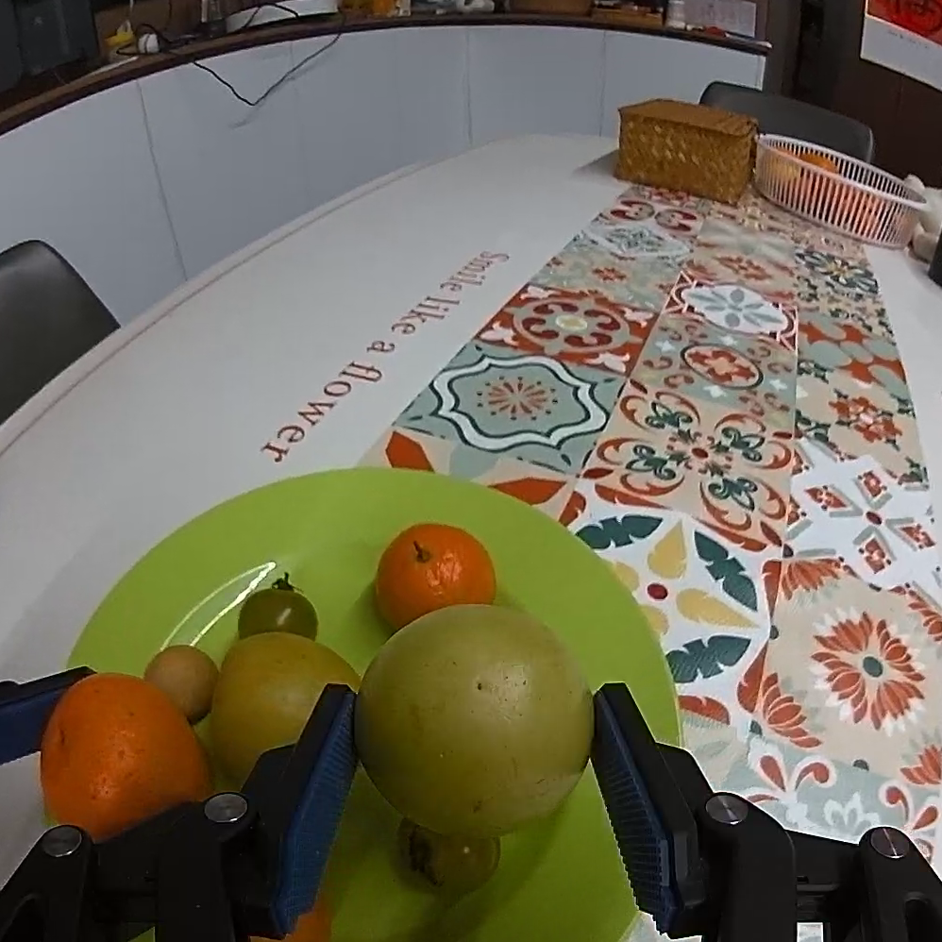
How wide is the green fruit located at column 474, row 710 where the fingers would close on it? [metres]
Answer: Measured across, the green fruit located at column 474, row 710 comes to 0.045 metres.
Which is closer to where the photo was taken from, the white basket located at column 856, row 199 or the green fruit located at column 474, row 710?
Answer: Weighing the white basket located at column 856, row 199 against the green fruit located at column 474, row 710 for camera distance, the nearer is the green fruit.
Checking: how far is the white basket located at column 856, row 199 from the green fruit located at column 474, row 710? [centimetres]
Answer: The distance of the white basket located at column 856, row 199 from the green fruit located at column 474, row 710 is about 74.3 centimetres.
